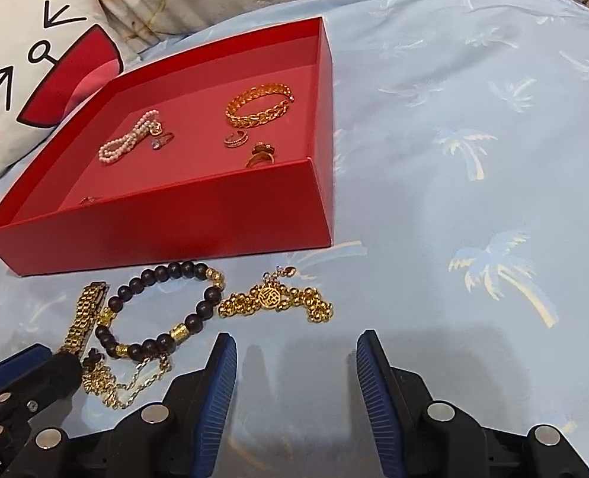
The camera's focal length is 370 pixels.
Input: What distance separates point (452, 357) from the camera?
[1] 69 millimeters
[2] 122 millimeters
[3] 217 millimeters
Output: [2]
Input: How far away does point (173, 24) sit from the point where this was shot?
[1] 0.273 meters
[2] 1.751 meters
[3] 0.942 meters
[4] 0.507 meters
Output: [4]
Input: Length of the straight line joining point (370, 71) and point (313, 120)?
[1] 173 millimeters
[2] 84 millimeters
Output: [1]
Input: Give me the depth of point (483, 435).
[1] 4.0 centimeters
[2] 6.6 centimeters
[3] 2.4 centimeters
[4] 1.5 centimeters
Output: [2]
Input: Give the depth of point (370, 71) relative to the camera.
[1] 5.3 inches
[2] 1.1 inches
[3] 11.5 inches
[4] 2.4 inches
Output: [3]
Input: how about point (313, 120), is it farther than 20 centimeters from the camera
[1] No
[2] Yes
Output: [1]
